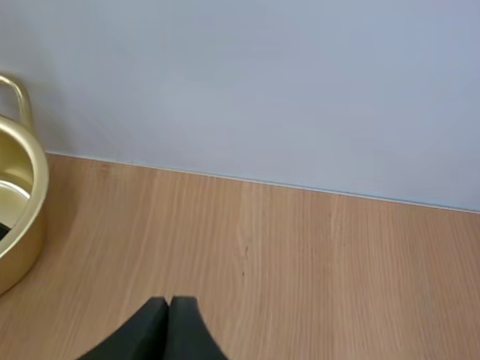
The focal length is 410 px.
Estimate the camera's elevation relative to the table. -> It's 29.9 cm up.
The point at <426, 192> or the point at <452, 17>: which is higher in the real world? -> It's the point at <452, 17>.
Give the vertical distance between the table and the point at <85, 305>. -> It's 0.0 cm up.
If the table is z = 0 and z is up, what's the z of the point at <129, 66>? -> Its height is 11.2 cm.
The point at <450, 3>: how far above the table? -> Its height is 18.5 cm.
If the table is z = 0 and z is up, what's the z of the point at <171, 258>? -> It's 0.0 cm up.
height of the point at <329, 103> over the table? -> Its height is 10.3 cm.
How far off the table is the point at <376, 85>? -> It's 12.4 cm up.
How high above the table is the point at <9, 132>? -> It's 7.5 cm up.
